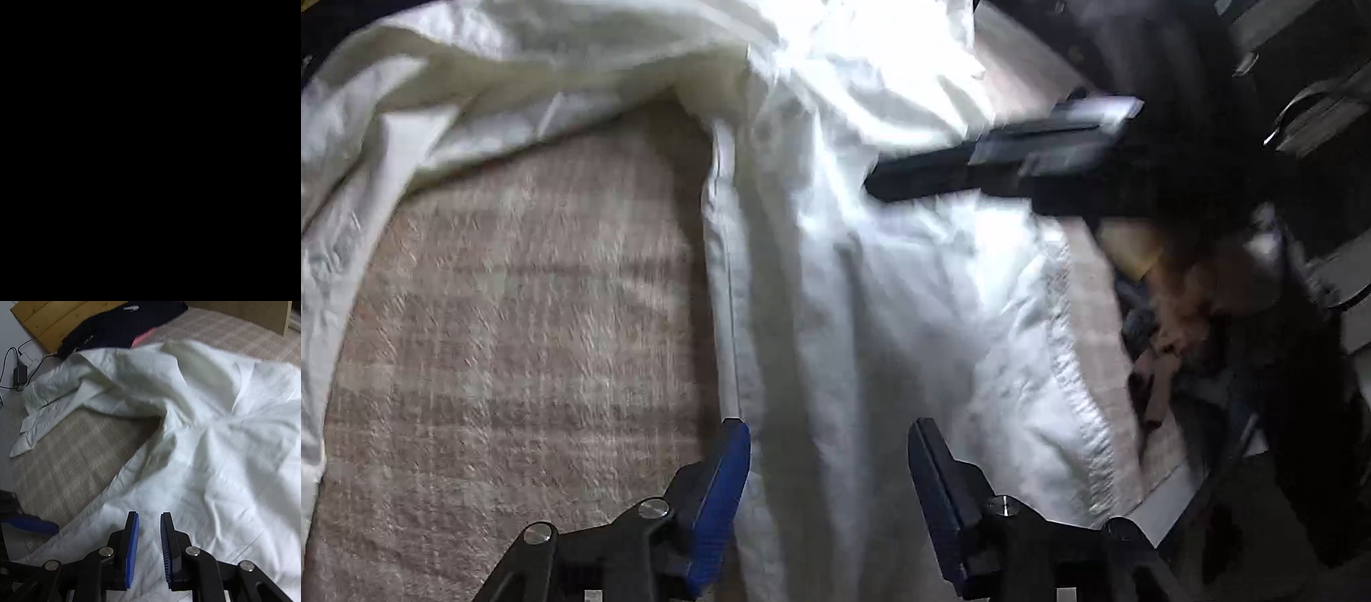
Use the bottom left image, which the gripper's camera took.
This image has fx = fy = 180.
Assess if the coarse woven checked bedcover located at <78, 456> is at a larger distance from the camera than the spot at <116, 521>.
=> yes
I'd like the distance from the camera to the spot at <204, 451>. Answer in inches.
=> Close to 6.3 in.
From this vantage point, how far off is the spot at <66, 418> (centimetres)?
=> That's 27.8 cm.
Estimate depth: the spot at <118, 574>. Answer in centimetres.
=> It's roughly 6.5 cm from the lens.
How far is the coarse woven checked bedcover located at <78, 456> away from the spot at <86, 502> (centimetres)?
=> Somewhere around 6.7 cm.
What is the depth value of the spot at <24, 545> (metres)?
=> I'd estimate 0.191 m.
